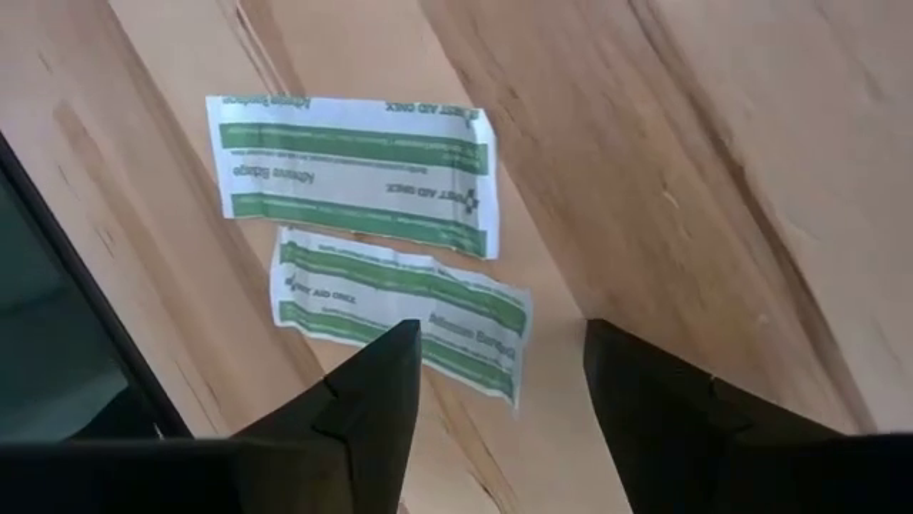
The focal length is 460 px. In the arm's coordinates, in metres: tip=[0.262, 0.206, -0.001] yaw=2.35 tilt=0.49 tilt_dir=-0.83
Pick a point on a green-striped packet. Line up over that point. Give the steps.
Green-striped packet: pixel (373, 166)
Going straight down, the gripper lands at: (521, 322)
Gap right in the picture: about -0.041 m
Gap up in the picture: about 0.037 m
Picture right, in the arm's axes = (cos(yaw), sin(yaw)) = (cos(2.35), sin(2.35)) = (-0.703, 0.711)
Picture up, in the arm's axes = (-sin(yaw), cos(yaw)) = (-0.711, -0.703)
Move = gap right * picture right + gap up * picture up = -0.041 * (-0.703, 0.711) + 0.037 * (-0.711, -0.703) = (0.003, -0.055) m
Target = tip + move = (0.262, 0.206) + (0.003, -0.055) = (0.265, 0.151) m
Length of the move = sqrt(0.003^2 + (-0.055)^2) = 0.055 m
Already lined up (within 0.02 m)? 0.055 >= 0.02, so no
